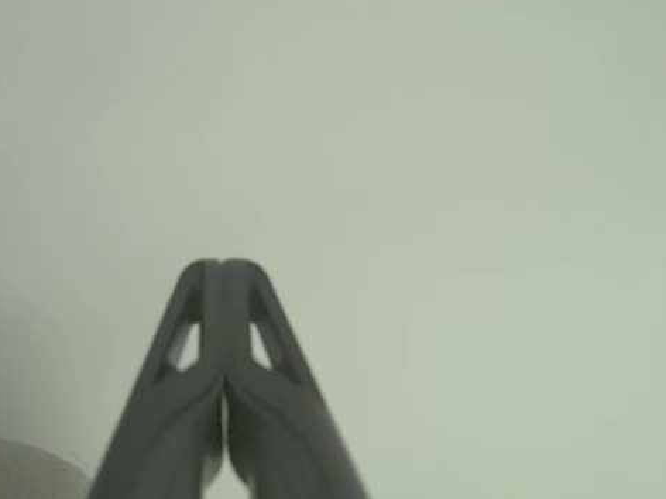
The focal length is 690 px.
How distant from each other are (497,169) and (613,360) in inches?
8.53

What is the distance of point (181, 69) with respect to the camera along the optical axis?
0.445 m

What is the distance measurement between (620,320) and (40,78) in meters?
0.468

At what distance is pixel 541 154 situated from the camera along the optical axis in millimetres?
476

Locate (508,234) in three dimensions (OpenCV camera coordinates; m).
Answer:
(0.122, -0.011, 0.503)

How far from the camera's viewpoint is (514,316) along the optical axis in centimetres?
55.9

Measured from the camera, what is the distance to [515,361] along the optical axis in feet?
1.955

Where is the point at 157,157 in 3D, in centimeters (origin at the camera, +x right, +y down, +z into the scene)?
(-12.7, -6.7, 48.6)

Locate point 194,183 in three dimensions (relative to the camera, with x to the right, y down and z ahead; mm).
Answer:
(-102, -48, 497)

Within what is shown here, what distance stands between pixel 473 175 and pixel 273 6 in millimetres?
176

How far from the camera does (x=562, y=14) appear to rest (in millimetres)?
434

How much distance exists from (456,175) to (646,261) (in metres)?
0.154

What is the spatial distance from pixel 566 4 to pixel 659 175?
13.6 cm

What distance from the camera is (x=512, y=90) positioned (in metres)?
0.455

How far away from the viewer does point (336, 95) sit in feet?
1.488

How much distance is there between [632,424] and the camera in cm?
63.8

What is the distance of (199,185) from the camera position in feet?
1.630
